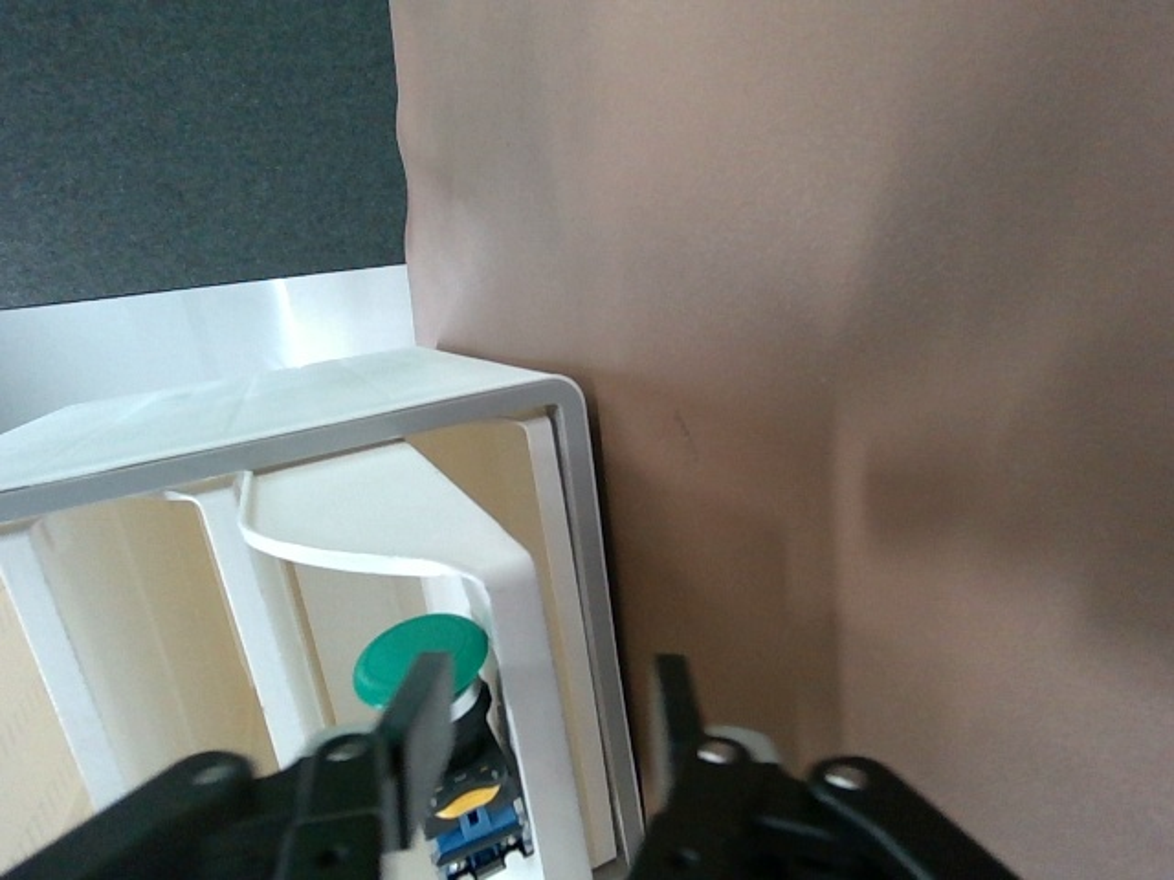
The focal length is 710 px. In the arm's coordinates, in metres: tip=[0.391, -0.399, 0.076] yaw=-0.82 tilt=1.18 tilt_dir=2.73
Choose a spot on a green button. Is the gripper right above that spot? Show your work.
Green button: at (386, 660)
Spot straight below the gripper: (548, 716)
Offset right in the picture: about -0.049 m
Offset up in the picture: about -0.013 m (measured parallel to the ground, though from here the point appears above the landing spot)
Picture right, in the arm's axes = (cos(yaw), sin(yaw)) = (cos(-0.82), sin(-0.82)) = (0.682, -0.731)
Picture up, in the arm's axes = (-sin(yaw), cos(yaw)) = (0.731, 0.682)
Move = offset right * picture right + offset up * picture up = -0.049 * (0.682, -0.731) + (-0.013) * (0.731, 0.682) = (-0.043, 0.027) m
Target = tip + move = (0.391, -0.399) + (-0.043, 0.027) = (0.348, -0.372) m
Distance to move = sqrt((-0.043)^2 + 0.027^2) = 0.051 m
Lined up (within 0.02 m)? 0.051 >= 0.02, so no
